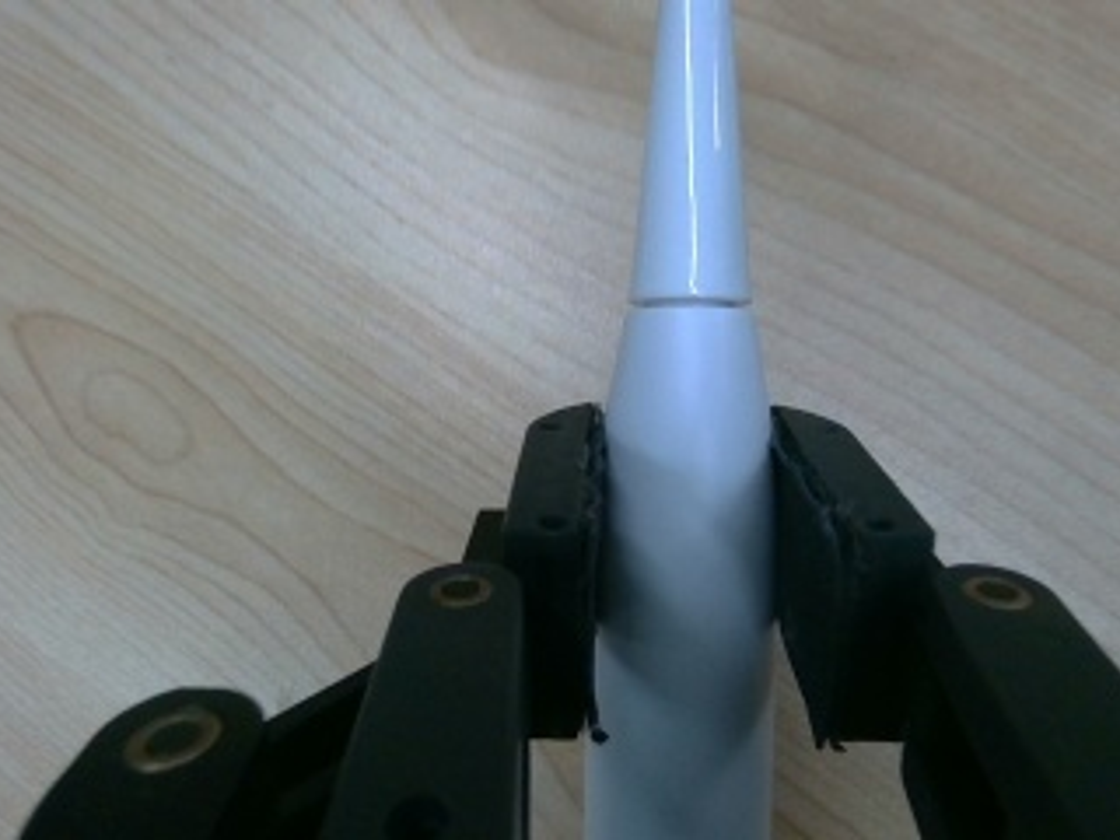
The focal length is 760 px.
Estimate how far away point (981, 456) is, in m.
0.130
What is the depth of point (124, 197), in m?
0.148
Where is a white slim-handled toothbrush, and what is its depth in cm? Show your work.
Location: (680, 768)
Opposite edges: (606, 417), (766, 424)
Span in the image = √((766 − 606)² + (424 − 417)²) = 160 px
Real span ≈ 2.0 cm
Depth = focal length × real span ÷ span in the image = 760 × 2.0 ÷ 160 = 9.5 cm
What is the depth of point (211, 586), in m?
0.137
